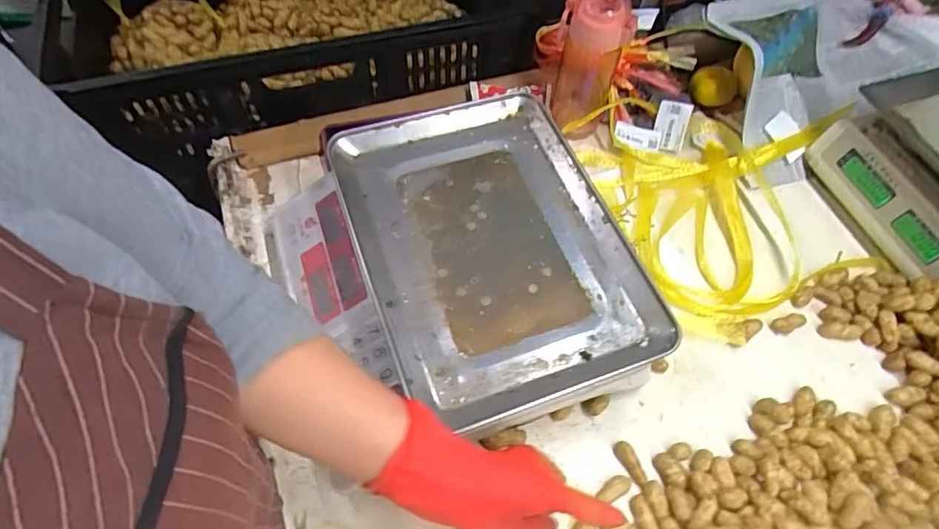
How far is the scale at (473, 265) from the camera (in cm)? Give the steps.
Opposite edges: (352, 128), (533, 420)
Physical size ~ 34.1 cm
Apparent size = sqrt((533 - 352)**2 + (420 - 128)**2) = 344 px
Focal length ~ 550 px
Distance = focal length * physical size / apparent size = 550 * 34.1 / 344 = 54.5 cm
